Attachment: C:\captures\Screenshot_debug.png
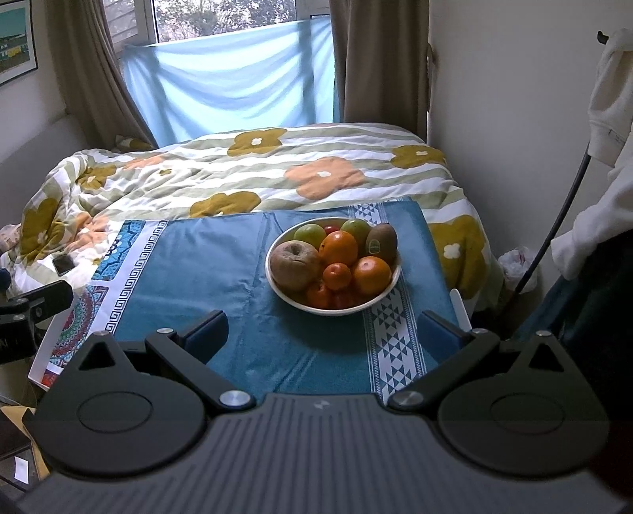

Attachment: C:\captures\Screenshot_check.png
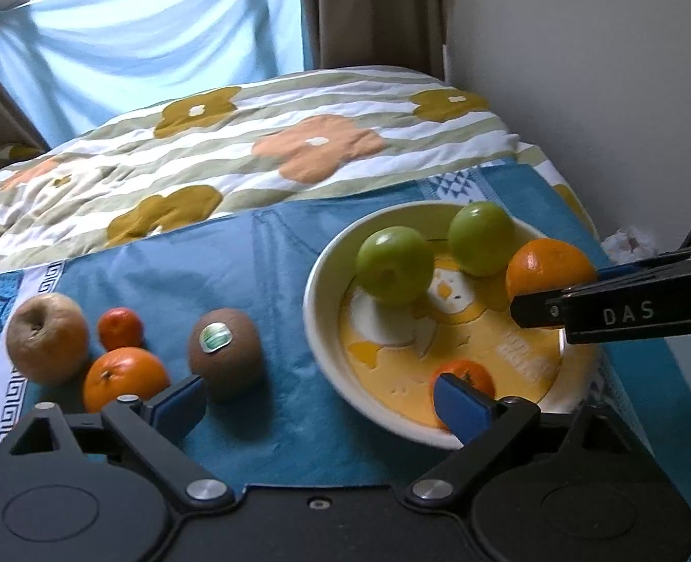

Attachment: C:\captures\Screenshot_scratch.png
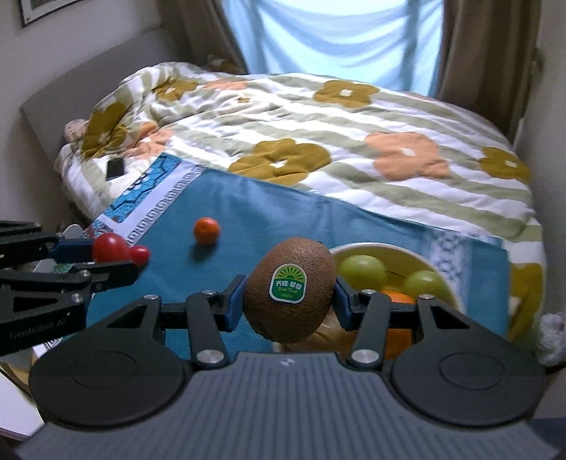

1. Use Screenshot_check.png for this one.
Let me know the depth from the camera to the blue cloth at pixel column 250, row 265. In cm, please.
31.3 centimeters.
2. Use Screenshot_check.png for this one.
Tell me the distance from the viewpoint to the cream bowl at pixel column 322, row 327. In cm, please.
23.5 centimeters.
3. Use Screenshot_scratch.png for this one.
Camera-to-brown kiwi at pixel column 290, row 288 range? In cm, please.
11.4 centimeters.
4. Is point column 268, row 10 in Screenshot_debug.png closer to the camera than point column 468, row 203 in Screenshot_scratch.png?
Nope.
